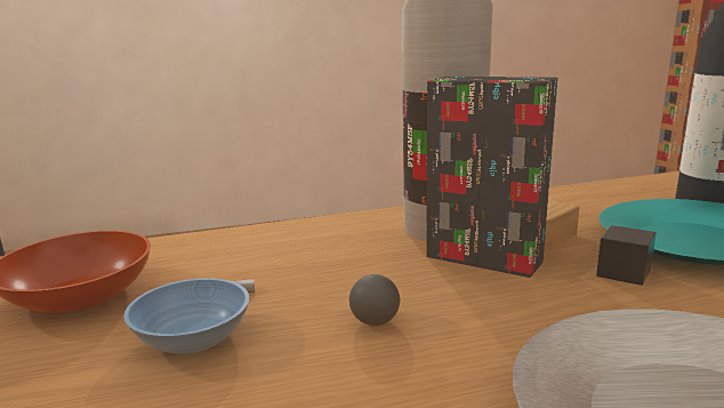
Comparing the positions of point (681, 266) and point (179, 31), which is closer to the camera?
point (681, 266)

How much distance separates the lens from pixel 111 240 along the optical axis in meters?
0.562

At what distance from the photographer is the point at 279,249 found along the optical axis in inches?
23.78

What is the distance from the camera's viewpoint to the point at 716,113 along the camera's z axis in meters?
0.633

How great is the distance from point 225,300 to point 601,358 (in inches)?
11.03

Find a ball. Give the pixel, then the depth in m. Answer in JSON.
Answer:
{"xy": [373, 300], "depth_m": 0.425}

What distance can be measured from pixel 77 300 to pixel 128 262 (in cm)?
9.7

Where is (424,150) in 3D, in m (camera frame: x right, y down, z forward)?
(0.062, -0.054, 0.585)

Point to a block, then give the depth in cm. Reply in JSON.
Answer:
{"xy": [626, 254], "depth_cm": 49.9}

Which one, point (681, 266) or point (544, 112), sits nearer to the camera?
point (544, 112)

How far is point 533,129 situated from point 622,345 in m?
0.183

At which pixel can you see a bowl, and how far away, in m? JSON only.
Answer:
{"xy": [187, 314], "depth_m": 0.457}

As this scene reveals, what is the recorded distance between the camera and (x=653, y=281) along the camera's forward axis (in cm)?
50.6

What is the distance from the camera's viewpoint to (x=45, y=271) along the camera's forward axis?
0.532 meters

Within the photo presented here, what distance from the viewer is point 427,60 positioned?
0.557m

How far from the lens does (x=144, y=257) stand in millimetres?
497

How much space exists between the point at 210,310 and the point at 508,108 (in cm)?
29.8

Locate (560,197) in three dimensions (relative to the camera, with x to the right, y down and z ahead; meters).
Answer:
(0.251, -0.008, 0.743)

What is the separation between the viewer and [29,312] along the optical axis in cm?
48.3
